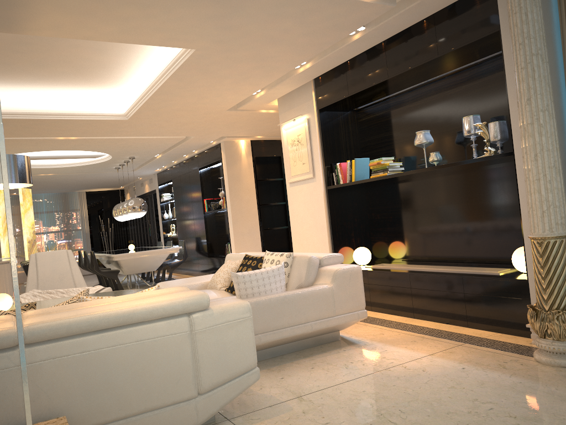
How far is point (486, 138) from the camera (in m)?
3.94
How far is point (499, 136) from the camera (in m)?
4.09
